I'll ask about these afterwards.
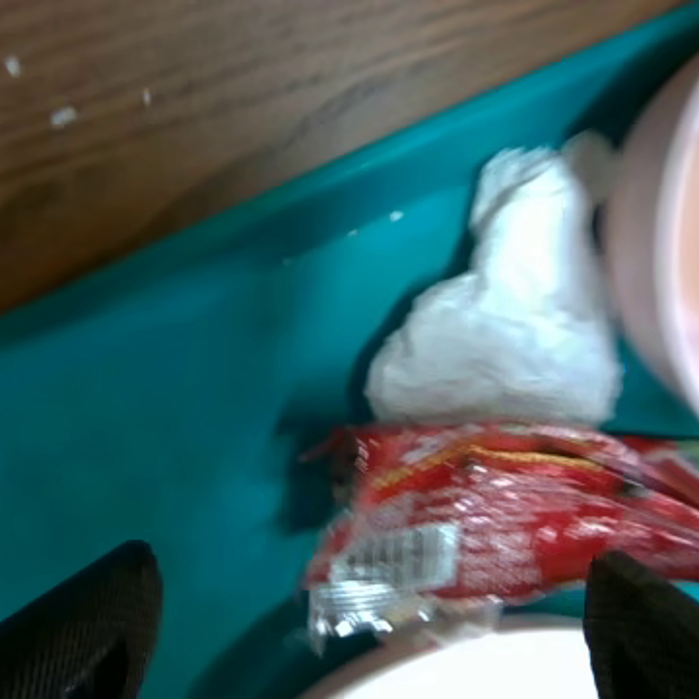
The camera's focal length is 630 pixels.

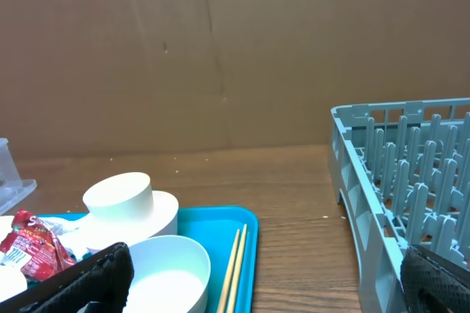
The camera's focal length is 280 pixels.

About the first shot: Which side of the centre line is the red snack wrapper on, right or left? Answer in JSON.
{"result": "right"}
